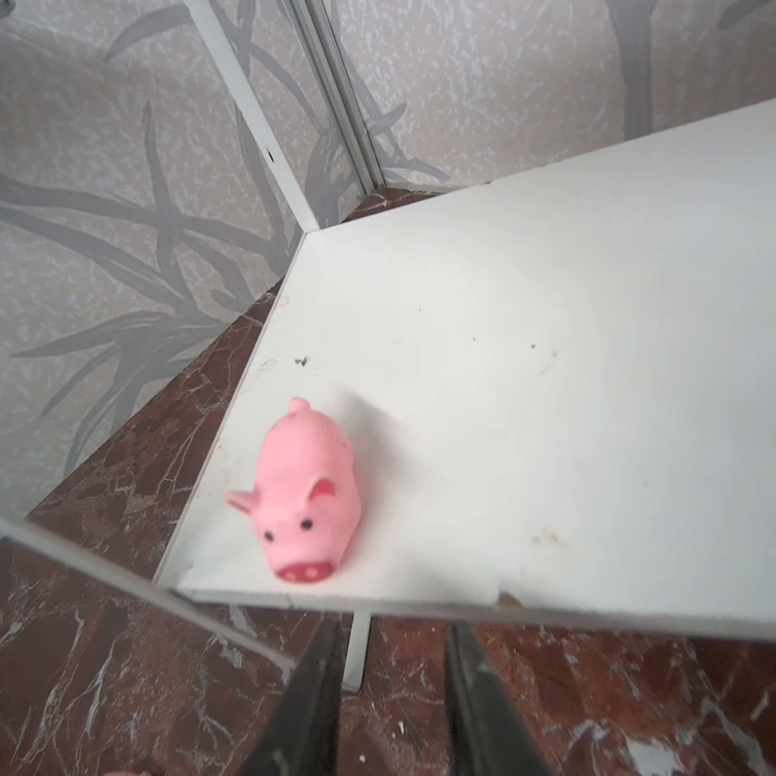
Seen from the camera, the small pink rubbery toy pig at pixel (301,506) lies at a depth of 12 cm.
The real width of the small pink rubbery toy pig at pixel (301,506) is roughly 3 cm.
